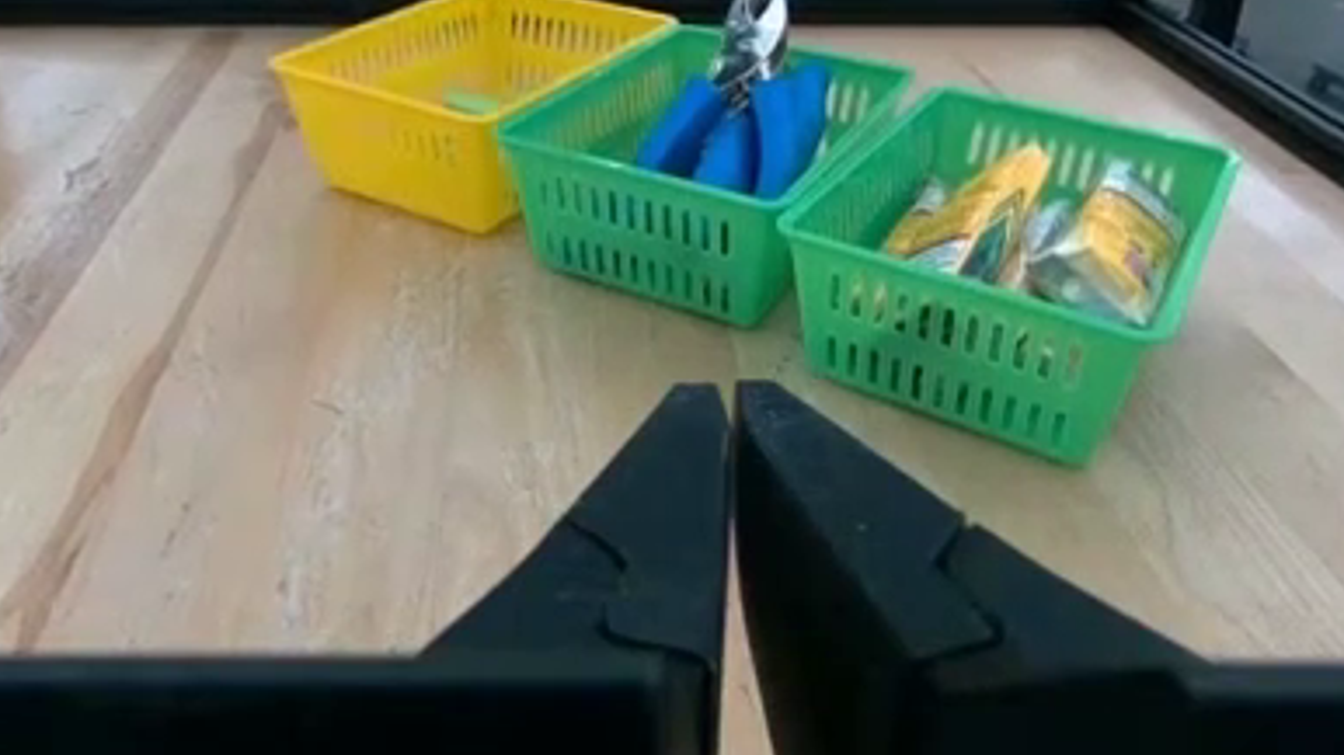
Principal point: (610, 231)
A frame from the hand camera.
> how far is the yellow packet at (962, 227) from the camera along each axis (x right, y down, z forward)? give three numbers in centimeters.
10.8, -0.2, 35.1
